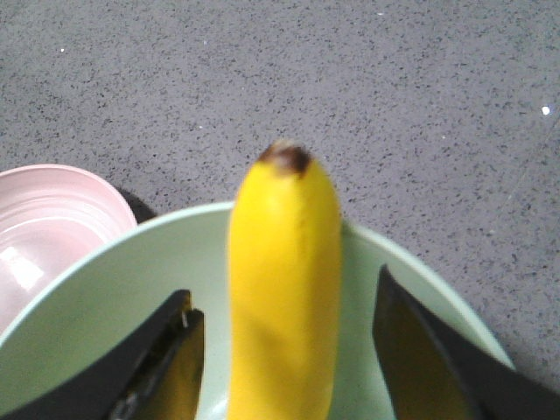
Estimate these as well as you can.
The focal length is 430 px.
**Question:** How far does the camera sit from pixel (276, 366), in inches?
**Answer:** Close to 5.9 in.

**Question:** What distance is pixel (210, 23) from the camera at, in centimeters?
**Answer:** It's 39.8 cm away.

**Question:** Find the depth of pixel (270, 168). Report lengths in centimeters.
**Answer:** Roughly 13.4 cm.

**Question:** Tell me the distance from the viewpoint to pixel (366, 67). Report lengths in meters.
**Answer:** That's 0.336 m.

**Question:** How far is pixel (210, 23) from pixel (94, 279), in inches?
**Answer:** Roughly 11.5 in in a straight line.

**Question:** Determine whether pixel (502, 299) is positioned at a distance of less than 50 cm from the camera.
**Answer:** Yes

